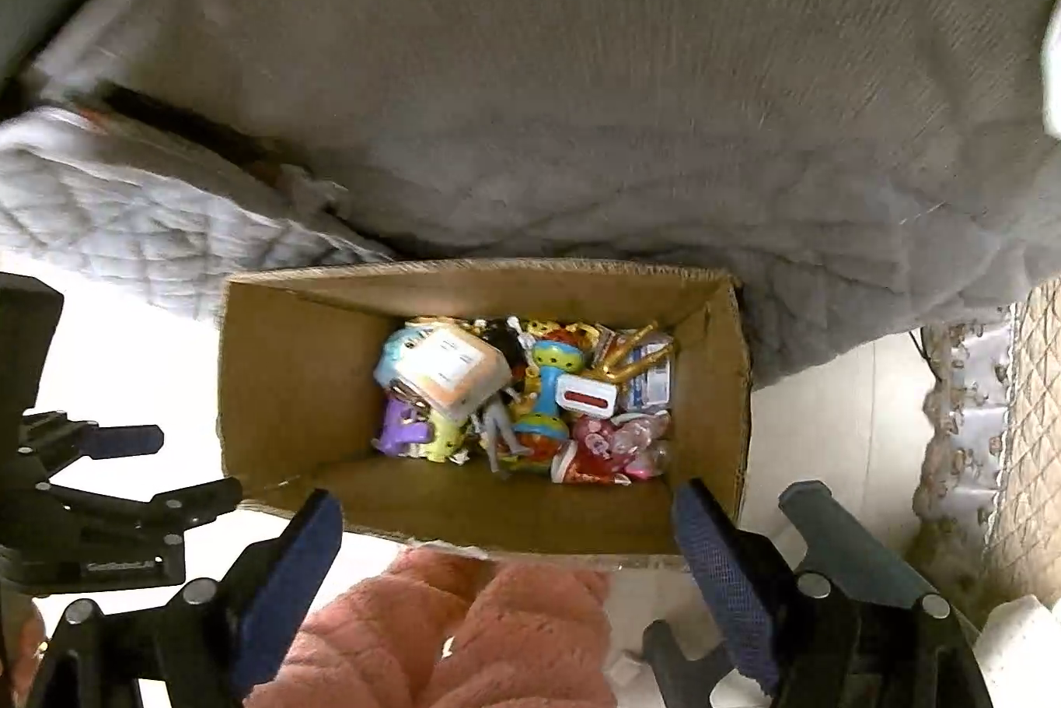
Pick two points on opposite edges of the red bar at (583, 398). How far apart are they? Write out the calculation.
Real span ≈ 5.2 cm
Endpoints: (563, 394), (610, 404)
Apparent span = √((610 − 563)² + (404 − 394)²) = 48 px
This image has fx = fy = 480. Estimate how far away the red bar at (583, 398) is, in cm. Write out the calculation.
Depth = focal length × real span / apparent span = 480 × 5.2 / 48 = 52.0 cm
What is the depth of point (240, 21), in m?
0.08
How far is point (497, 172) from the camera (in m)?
0.18
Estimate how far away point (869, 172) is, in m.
0.11
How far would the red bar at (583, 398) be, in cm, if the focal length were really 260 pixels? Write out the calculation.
Depth = focal length × real span / apparent span = 260 × 5.2 / 48 = 28.2 cm
